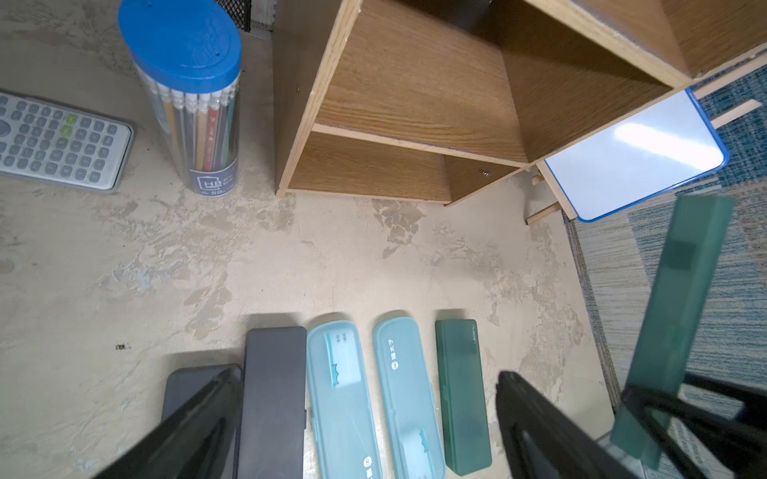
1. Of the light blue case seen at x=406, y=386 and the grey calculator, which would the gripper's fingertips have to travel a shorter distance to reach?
the light blue case
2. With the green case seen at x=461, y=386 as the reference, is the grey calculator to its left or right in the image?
left
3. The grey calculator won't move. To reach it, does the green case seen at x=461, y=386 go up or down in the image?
up
